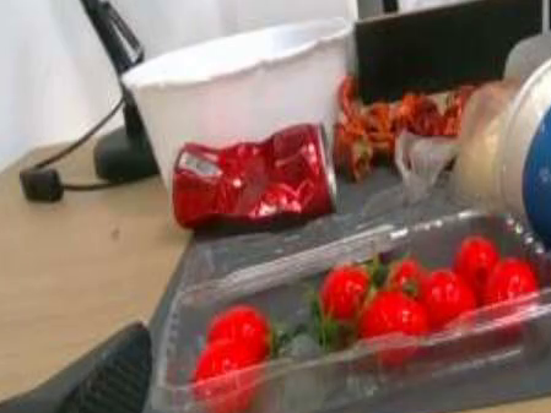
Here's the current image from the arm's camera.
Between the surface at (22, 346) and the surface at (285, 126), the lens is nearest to the surface at (22, 346).
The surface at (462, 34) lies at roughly 27.2 inches from the camera.
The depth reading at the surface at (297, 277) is 13.7 inches.
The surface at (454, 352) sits 10.1 inches from the camera.
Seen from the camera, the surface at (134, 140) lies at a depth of 26.8 inches.
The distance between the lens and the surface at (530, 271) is 11.1 inches.
